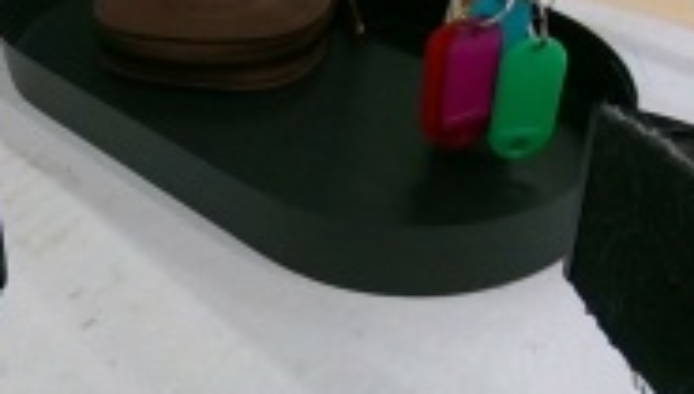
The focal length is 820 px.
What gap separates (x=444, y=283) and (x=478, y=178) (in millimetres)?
60

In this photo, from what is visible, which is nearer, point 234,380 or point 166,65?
point 234,380

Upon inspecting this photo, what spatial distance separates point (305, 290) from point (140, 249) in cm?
6.1

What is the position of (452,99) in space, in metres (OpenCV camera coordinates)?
(0.033, -0.032, 0.273)

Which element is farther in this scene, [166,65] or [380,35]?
[380,35]

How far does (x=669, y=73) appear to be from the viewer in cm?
35.6

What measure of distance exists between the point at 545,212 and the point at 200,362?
0.111 meters

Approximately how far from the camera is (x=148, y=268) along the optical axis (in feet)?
0.889

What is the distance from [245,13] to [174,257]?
123mm

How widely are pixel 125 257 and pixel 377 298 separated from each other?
0.286 ft

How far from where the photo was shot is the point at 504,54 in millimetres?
262

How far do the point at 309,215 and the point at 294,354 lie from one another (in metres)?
0.042

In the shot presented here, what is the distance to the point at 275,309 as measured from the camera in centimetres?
25.7

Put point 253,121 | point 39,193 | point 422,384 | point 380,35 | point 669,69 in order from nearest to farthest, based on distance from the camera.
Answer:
point 422,384 < point 39,193 < point 253,121 < point 669,69 < point 380,35

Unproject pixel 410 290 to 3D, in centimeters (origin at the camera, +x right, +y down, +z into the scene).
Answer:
(1.9, 2.9, 25.9)

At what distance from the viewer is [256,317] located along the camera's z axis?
0.836ft

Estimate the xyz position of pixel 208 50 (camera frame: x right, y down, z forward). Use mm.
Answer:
(-58, -61, 334)

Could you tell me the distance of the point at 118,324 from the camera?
0.252 metres

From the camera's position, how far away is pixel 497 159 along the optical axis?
310 mm

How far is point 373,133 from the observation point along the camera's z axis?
32.5cm

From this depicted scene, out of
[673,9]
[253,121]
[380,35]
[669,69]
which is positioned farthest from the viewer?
[673,9]

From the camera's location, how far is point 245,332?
250 millimetres

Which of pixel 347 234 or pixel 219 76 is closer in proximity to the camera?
pixel 347 234
